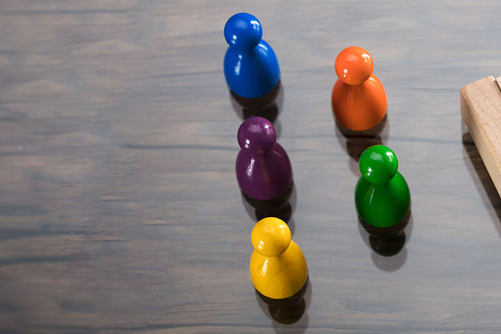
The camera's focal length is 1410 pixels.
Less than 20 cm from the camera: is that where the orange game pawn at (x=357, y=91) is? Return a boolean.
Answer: False
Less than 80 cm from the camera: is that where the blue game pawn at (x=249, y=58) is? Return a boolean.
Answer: True
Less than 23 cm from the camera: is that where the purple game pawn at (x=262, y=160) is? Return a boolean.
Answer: False
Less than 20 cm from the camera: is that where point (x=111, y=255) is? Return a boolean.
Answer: False
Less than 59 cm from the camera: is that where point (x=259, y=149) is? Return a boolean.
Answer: True
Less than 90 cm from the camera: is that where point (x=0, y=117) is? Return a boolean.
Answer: True
